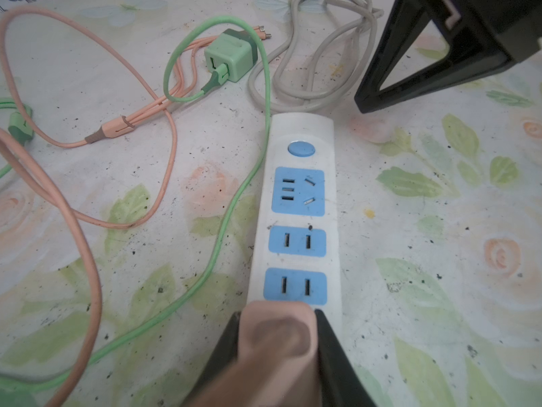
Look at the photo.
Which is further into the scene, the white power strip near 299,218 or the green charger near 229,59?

green charger

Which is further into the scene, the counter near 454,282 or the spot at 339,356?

counter near 454,282

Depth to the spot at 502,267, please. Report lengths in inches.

6.2

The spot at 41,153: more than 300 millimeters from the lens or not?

No

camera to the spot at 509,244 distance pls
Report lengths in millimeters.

165

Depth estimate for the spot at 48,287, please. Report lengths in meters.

0.155

